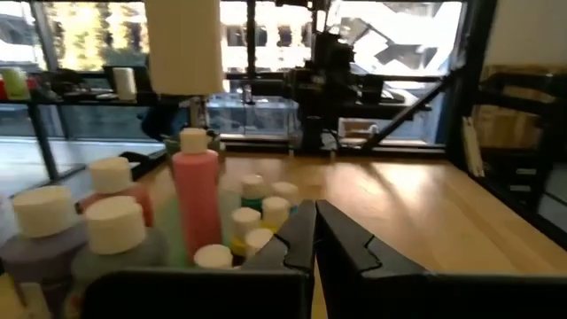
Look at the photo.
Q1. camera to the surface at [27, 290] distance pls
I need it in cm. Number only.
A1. 16.0

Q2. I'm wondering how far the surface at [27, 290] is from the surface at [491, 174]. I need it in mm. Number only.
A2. 882

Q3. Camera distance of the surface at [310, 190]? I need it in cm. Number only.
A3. 56.1

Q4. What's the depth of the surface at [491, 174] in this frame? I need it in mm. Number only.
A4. 730

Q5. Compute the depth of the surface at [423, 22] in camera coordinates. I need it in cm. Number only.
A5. 311.4

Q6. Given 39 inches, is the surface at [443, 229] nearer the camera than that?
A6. yes

